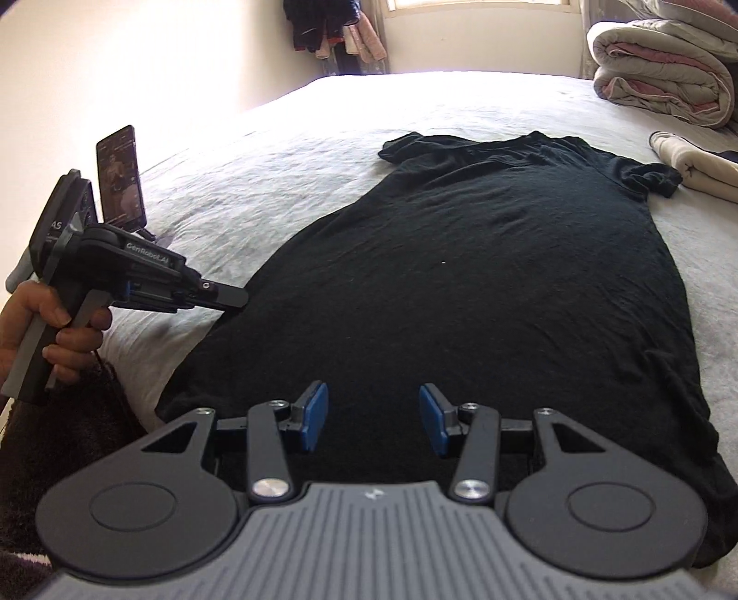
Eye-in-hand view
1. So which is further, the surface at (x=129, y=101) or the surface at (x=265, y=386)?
The surface at (x=129, y=101)
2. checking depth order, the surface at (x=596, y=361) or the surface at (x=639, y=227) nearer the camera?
The surface at (x=596, y=361)
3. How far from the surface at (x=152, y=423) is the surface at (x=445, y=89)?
~1115 mm
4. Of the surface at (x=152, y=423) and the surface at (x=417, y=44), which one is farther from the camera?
The surface at (x=417, y=44)
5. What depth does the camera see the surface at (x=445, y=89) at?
~908 mm
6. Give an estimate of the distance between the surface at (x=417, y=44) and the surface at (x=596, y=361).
~2754 mm
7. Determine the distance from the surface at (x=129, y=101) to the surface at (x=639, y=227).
~2047 mm
